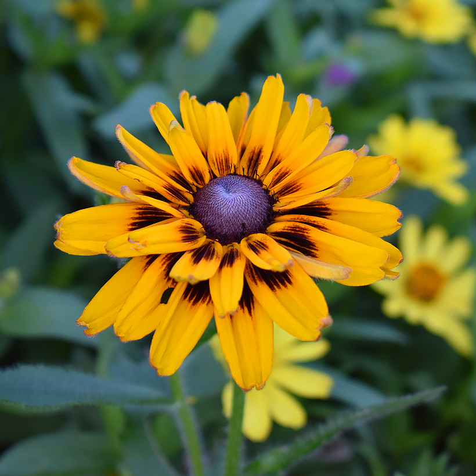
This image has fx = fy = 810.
[request] Would you say point x=335, y=216 sits under 50 cm away from the camera?
A. No B. Yes
[reply] B. Yes
[request] If I'm looking through this camera, how far away is the yellow petal with brown base at x=332, y=250?
A. 30 cm B. 17 cm
[reply] B. 17 cm
[request] What's the camera's distance to point x=159, y=239?
A. 34 cm B. 69 cm C. 8 cm D. 17 cm
[reply] D. 17 cm
[request] Checking: how far is the rudbeckia flower at x=231, y=228 from my camera right now?
A. 6 cm B. 13 cm C. 19 cm D. 9 cm
[reply] C. 19 cm
[request] Does the gap between the lens and the flower disc florets at x=233, y=208 exceed 8.4 cm?
A. Yes B. No
[reply] A. Yes
[request] Would you say the yellow flower petal at x=247, y=342 lies more than 30 cm from where the camera is?
A. No B. Yes
[reply] A. No
[request] Please determine how far apart the rudbeckia flower at x=231, y=228 and the yellow flower petal at x=247, y=342 are. A rough figure will do.
[reply] 3 cm
